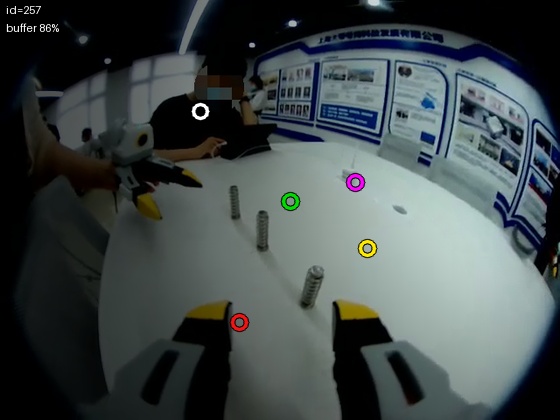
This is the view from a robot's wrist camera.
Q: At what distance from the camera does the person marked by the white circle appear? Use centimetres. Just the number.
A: 63.7
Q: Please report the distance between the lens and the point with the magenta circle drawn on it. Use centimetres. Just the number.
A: 49.7
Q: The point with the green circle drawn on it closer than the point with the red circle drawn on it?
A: no
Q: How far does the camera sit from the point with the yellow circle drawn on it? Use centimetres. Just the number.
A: 26.4
